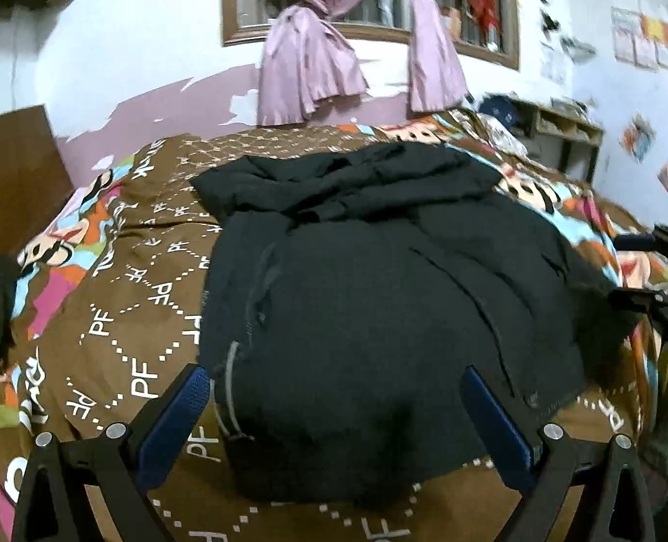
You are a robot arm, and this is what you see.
Which would the camera see as farther away: pixel 139,141 or the large black zip-front jacket near 379,294? Answer in a sentence.
Of pixel 139,141 and the large black zip-front jacket near 379,294, the more remote from the camera is pixel 139,141.
How far into the scene is the pink knotted curtains near 306,65, counting from the camera? Answer in a sentence.
Relative to the camera, the pink knotted curtains near 306,65 sit at a depth of 102.4 cm.
Is it the case that pixel 544,134 lies farther from the camera than pixel 234,412?
Yep
